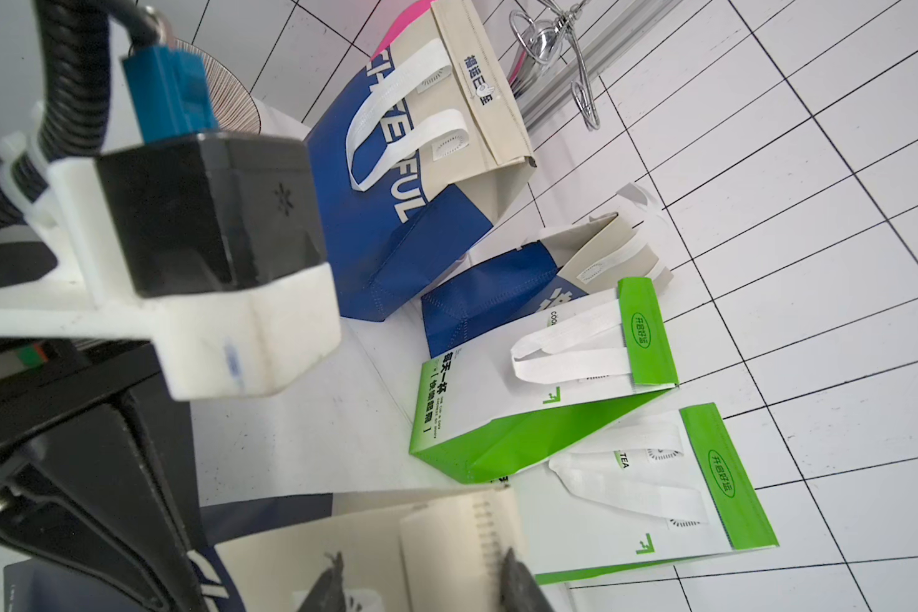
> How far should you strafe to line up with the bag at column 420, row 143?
left: 0.2 inches
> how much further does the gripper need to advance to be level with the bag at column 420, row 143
12.6 inches
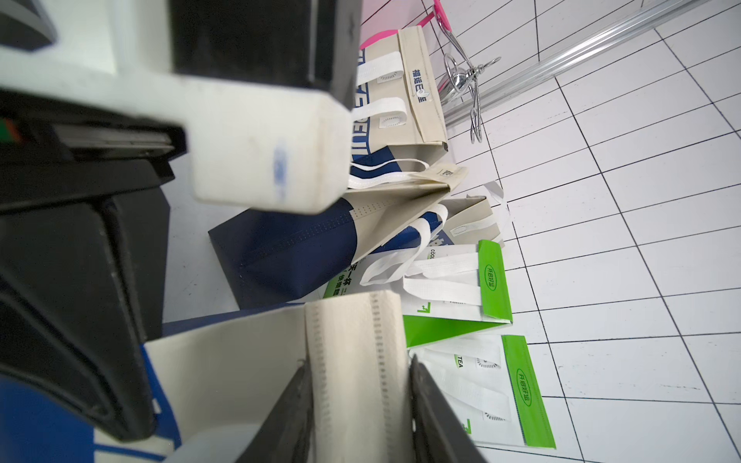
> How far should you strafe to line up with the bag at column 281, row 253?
left: 3.2 inches
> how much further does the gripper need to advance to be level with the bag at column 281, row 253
6.4 inches
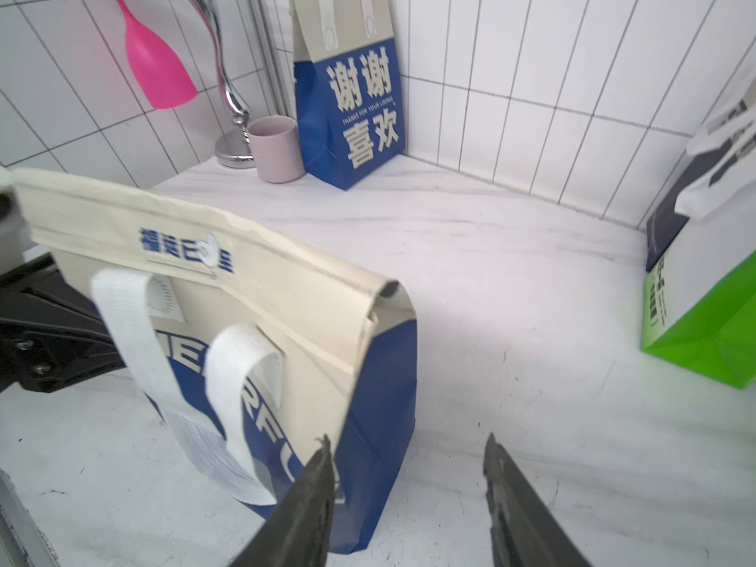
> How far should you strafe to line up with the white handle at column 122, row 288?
left: 5.2 inches
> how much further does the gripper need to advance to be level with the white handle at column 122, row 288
2.6 inches
